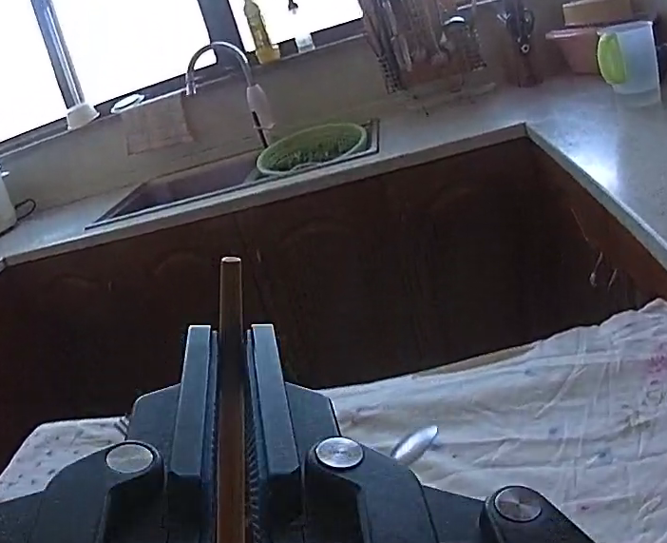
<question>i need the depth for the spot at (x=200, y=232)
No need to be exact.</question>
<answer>About 140 centimeters</answer>
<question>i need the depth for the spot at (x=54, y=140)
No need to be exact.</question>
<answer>About 193 centimeters</answer>
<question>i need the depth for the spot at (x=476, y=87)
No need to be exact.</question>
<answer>About 158 centimeters</answer>
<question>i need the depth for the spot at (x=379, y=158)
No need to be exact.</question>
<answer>About 131 centimeters</answer>
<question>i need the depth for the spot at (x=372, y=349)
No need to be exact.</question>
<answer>About 149 centimeters</answer>
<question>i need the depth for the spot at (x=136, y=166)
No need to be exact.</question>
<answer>About 191 centimeters</answer>
